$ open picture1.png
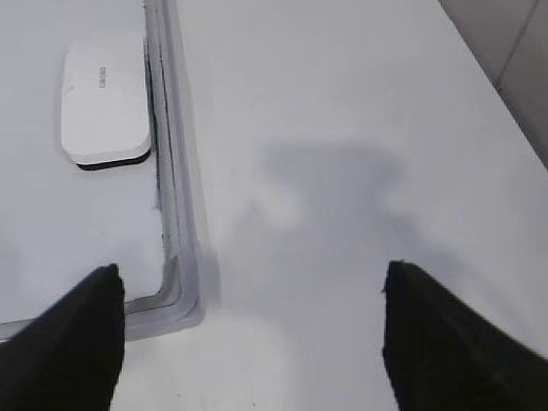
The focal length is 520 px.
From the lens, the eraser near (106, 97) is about 37.8 cm away.
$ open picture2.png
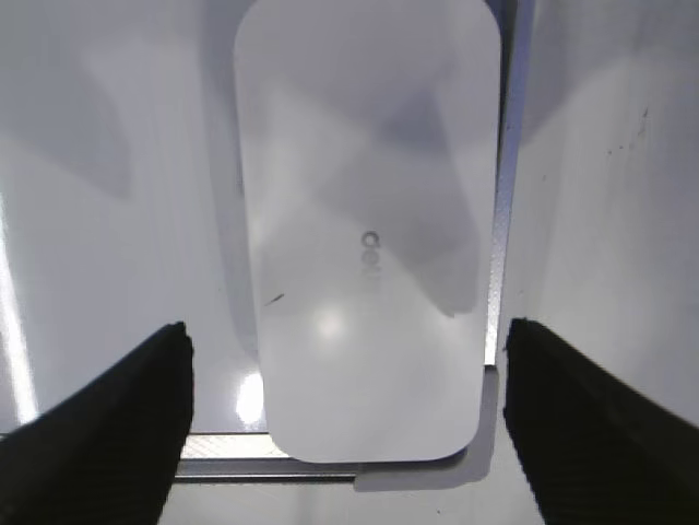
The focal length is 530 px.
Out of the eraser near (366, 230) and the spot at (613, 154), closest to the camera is the eraser near (366, 230).
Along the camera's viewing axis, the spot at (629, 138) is 17.2 cm out.
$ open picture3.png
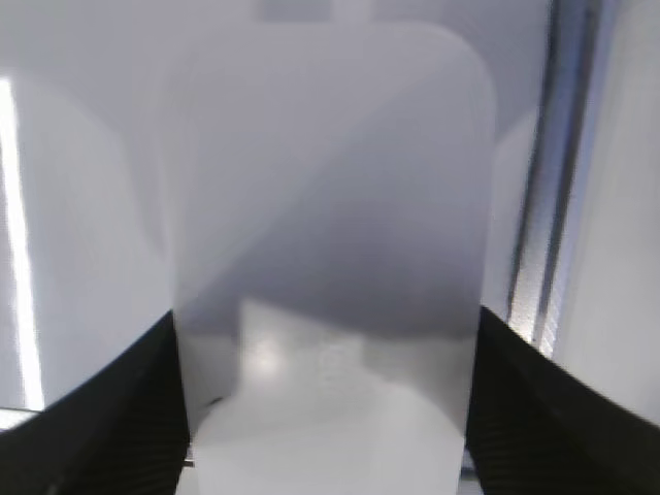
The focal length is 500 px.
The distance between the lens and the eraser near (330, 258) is 10.2 cm.
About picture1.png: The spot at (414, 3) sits 47.9 cm from the camera.
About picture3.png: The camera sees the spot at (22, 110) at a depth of 18.5 cm.
